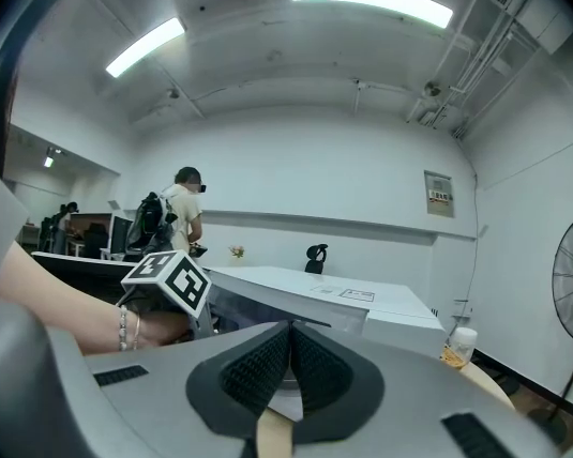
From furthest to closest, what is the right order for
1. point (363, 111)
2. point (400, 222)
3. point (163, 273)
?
1. point (363, 111)
2. point (400, 222)
3. point (163, 273)

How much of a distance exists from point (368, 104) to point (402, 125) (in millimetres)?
535

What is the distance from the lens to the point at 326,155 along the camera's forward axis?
1809 millimetres

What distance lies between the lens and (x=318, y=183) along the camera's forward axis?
1.784m

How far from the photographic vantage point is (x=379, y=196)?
165.3 cm

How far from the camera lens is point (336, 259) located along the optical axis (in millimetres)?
1745

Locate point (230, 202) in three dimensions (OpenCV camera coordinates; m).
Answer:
(-0.684, -0.325, 1.931)

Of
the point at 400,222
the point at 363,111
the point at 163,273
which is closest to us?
the point at 163,273

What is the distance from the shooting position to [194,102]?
1.844 meters

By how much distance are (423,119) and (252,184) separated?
2.530 metres

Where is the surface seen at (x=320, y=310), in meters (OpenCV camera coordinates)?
(0.044, 0.105, 0.190)

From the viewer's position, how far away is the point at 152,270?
0.543ft

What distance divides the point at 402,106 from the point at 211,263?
3.309 m

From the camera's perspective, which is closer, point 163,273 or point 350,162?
point 163,273

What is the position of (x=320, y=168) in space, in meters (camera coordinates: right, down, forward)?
(0.393, -0.707, 1.801)

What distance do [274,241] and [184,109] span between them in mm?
2495

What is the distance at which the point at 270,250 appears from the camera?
1.887 metres

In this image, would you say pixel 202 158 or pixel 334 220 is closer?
pixel 334 220

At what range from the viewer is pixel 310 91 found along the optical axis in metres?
1.727

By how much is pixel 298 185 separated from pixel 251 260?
1.048 metres

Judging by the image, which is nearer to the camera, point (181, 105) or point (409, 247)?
point (409, 247)

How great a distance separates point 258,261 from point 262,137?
1.594 meters

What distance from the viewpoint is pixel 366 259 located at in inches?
66.38
